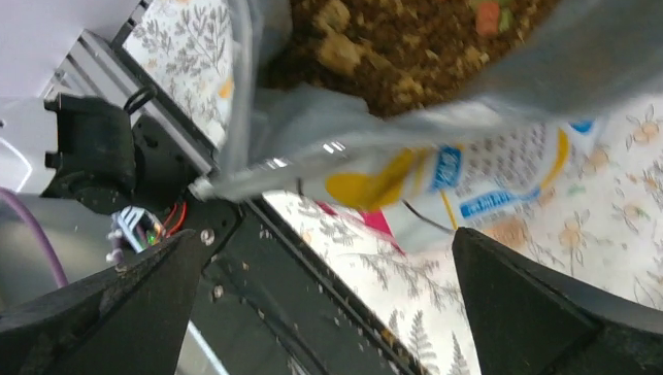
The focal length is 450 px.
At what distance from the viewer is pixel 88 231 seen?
1.746 ft

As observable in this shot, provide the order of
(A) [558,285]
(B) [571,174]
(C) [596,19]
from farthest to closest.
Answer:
(B) [571,174] > (C) [596,19] > (A) [558,285]

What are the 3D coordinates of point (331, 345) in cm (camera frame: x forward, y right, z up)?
(37.0, 0.0, -13.1)

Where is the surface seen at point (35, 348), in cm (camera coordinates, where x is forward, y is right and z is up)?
(6.7, -4.5, -2.4)

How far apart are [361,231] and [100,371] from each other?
0.992 feet

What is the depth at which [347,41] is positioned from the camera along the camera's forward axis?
0.243 m

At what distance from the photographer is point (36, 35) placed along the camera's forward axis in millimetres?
588

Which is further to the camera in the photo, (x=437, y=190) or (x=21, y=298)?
(x=21, y=298)

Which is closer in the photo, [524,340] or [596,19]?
[524,340]

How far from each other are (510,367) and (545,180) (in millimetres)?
126

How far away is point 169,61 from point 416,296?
0.395 m

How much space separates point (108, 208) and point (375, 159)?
0.324 metres

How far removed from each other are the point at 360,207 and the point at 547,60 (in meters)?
0.096

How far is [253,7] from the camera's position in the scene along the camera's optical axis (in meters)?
0.139

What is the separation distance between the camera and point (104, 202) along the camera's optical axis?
380 mm

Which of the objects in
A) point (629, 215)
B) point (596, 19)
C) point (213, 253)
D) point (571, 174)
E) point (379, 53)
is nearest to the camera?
point (596, 19)

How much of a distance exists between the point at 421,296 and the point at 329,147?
9.78 inches

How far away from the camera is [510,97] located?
0.136m

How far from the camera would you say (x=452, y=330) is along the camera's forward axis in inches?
13.08

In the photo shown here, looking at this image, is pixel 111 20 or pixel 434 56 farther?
pixel 111 20

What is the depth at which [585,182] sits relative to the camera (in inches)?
12.32

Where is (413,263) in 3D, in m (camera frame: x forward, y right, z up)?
(0.355, 0.065, -0.060)

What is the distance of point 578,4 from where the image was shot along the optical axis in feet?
0.628
